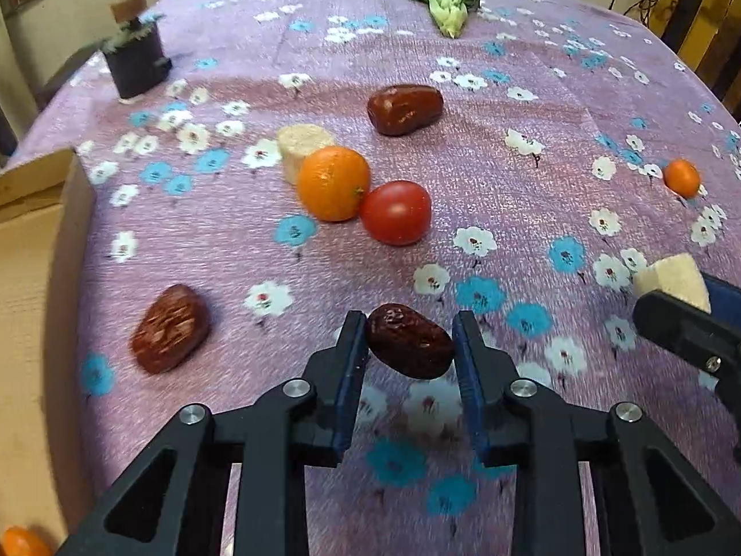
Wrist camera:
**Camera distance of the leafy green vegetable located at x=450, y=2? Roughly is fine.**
13 inches

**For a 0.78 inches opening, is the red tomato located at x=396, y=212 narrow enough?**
no

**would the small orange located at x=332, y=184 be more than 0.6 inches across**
yes

